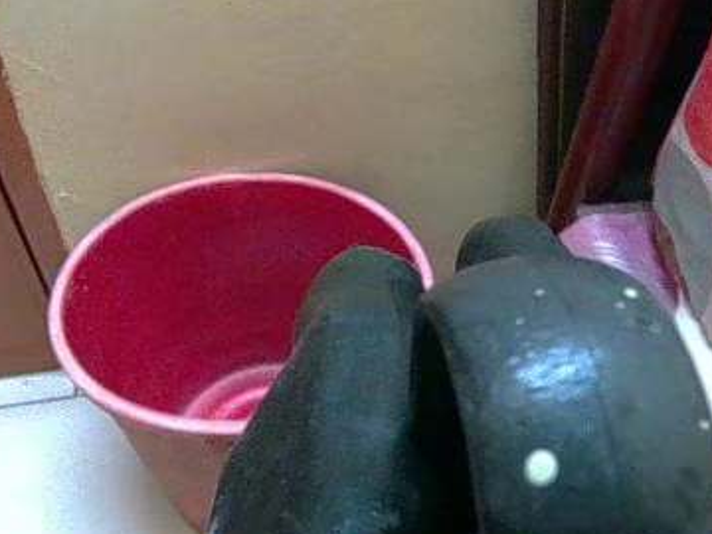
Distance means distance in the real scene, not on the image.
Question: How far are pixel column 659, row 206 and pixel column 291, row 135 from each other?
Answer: 30.1 centimetres.

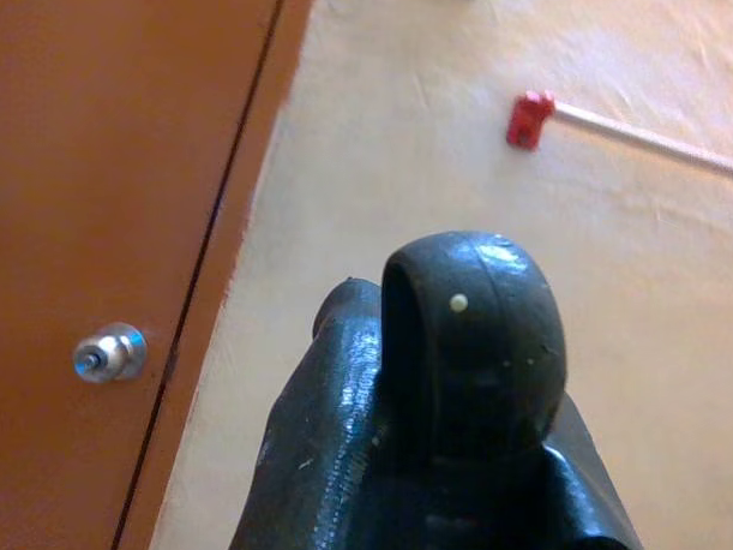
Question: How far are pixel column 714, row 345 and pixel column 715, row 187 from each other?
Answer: 17.8 centimetres.

